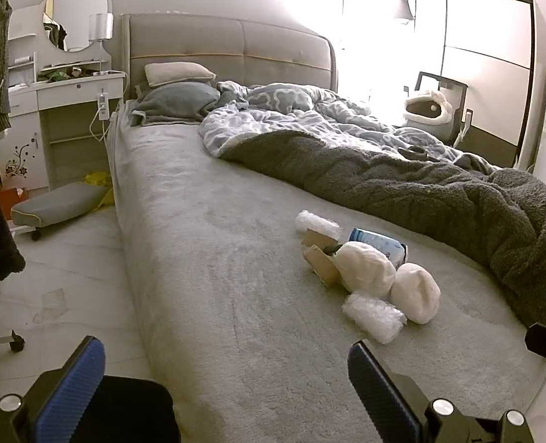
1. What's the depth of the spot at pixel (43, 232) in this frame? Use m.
1.092m
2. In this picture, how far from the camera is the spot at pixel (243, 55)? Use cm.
174.3cm
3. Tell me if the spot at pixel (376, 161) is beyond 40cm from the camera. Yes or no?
Yes
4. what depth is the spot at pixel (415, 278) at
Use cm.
29.4cm
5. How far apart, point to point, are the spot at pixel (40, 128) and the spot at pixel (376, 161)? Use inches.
62.2in
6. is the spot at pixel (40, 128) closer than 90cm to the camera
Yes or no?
No
